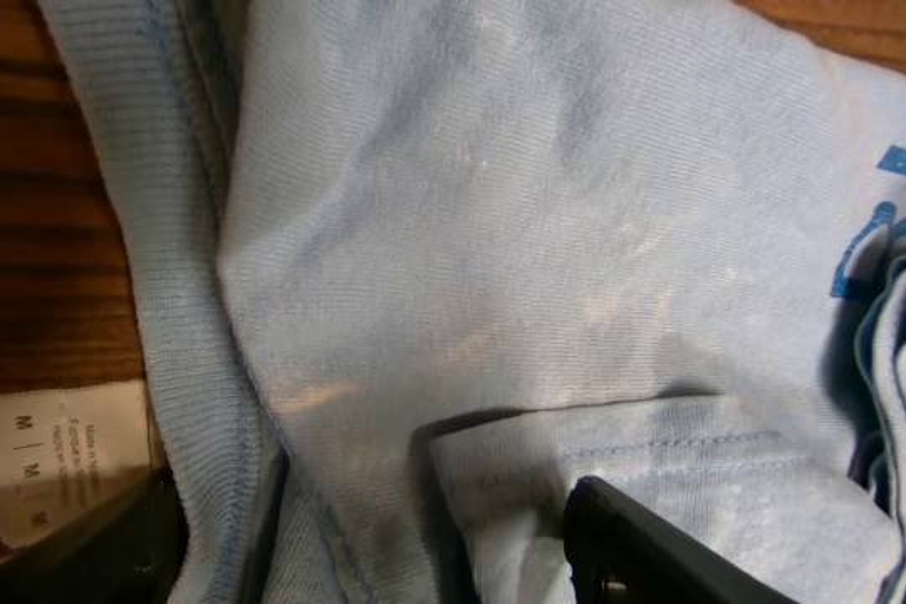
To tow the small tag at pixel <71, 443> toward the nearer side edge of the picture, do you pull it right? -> no
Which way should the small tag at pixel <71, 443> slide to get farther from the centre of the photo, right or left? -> left
